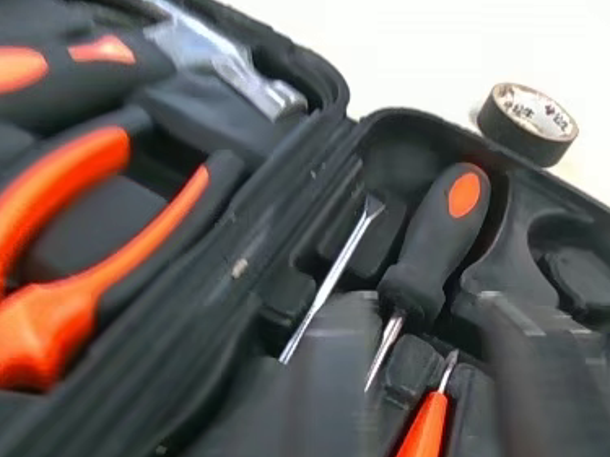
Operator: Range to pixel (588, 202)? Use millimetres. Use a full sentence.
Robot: From where the picture was taken, pixel (588, 202) is about 256 millimetres away.
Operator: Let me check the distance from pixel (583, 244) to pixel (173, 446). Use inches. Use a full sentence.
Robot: Between pixel (583, 244) and pixel (173, 446), the distance is 7.2 inches.
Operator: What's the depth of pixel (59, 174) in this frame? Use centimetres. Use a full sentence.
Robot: Pixel (59, 174) appears at a camera distance of 18.6 centimetres.
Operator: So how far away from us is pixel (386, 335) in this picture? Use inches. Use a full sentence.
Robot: Pixel (386, 335) appears at a camera distance of 7.2 inches.
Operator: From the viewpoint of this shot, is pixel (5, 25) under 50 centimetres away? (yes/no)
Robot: yes
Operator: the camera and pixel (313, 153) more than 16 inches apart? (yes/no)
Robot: no
